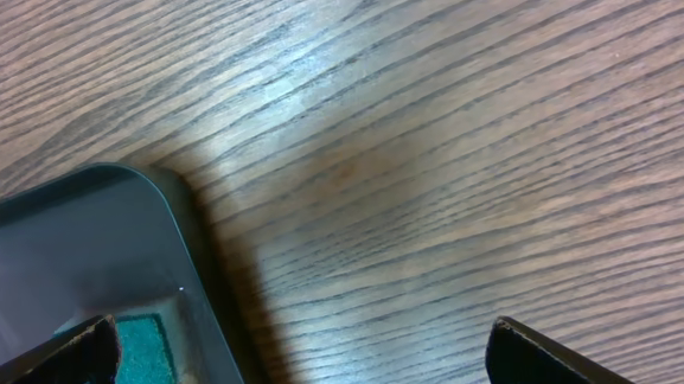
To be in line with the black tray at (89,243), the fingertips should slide 11.0 centimetres to the left.
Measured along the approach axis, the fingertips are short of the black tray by 9.7 centimetres.
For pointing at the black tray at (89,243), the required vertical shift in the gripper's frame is down.
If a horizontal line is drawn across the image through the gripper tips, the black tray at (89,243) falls above it.
